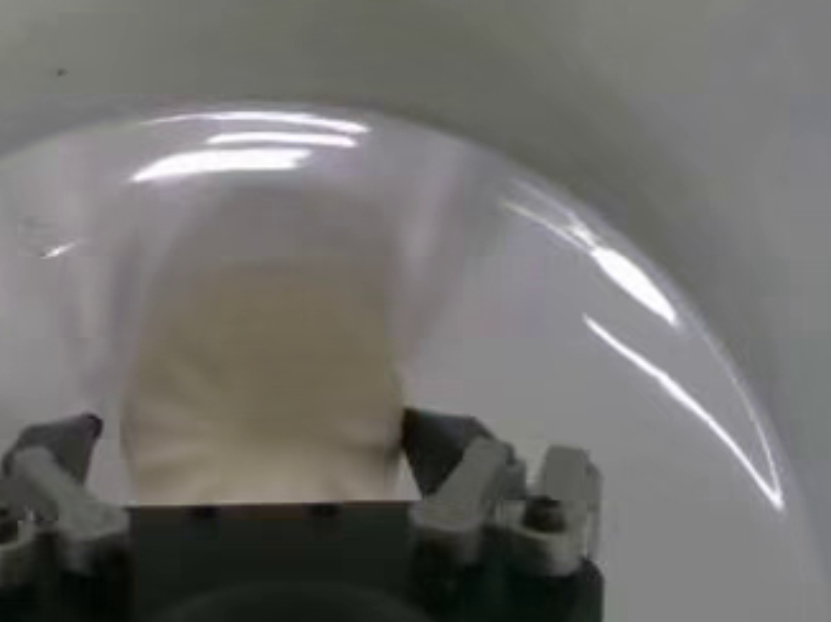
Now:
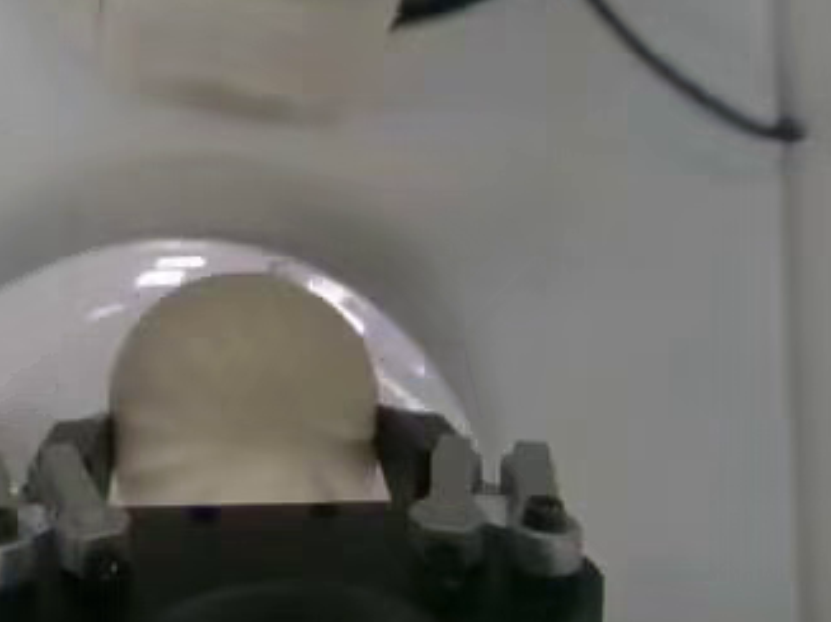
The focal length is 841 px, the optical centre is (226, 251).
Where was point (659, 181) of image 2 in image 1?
out of view
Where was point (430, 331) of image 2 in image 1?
[663, 248]
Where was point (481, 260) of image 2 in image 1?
[747, 125]
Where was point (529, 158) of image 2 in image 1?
out of view
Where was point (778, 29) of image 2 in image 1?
out of view
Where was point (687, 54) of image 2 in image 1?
out of view
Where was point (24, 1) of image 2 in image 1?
out of view
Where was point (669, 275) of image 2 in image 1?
out of view
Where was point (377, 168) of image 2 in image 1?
out of view
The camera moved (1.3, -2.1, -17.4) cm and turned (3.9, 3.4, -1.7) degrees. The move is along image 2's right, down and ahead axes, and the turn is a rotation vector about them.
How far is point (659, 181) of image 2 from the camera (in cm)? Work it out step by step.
Match in image 1: out of view, so can't triangulate
Depth by eye ≈ 46.0 cm
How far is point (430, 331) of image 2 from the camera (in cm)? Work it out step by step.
Match in image 1: (663, 248)
Lens distortion: small
With the camera's turn undone = (663, 248) rotated by (-3.9, -3.4, 1.7) degrees = (602, 317)
Shift in x = 602 - 430 = 172 px
Pixels from centre = 602 - 226 = 376 px
Depth = (focal length · move right - pixels from centre · move ahead) / shift = (841 · 1.3 - 376 · (-17.4)) / 172 = (1093.3 - (-6542.4)) / 172 = 7635.7 / 172 = 44.4 cm
